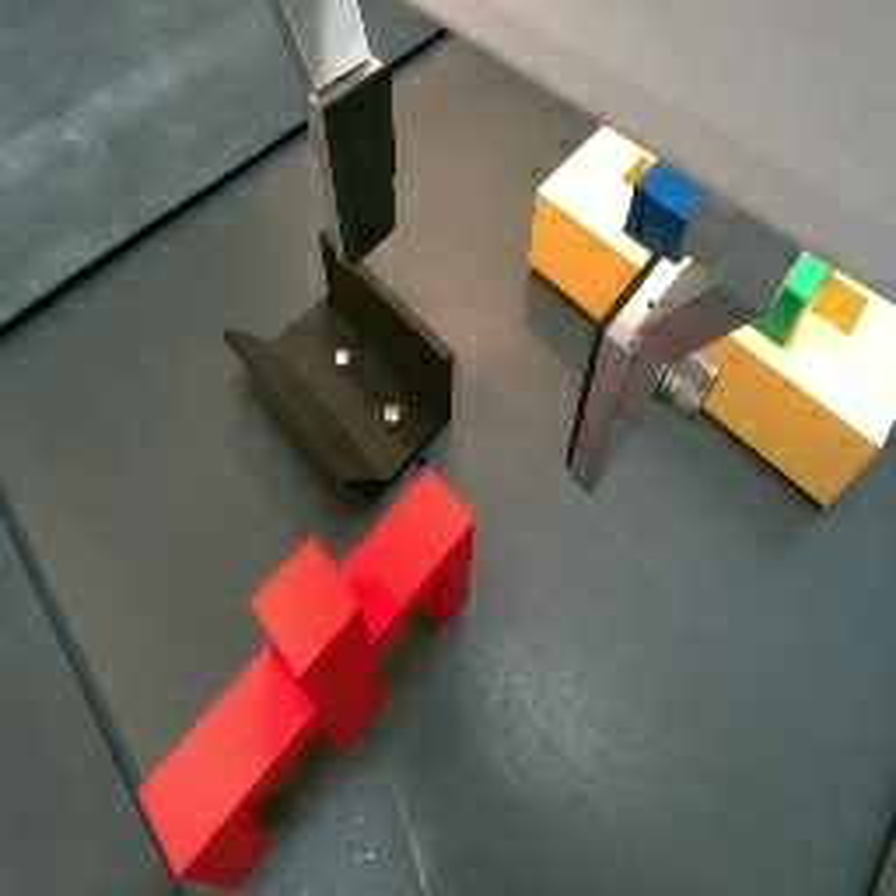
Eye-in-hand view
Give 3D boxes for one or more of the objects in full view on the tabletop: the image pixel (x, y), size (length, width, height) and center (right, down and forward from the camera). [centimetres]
red block: [313, 617]; [3.4, 3.0, 10.0]; [-5.1, 7.2, 24.2] cm
black metal bracket: [358, 379]; [12.2, 8.8, 4.4]; [-7.0, -3.6, 34.6] cm

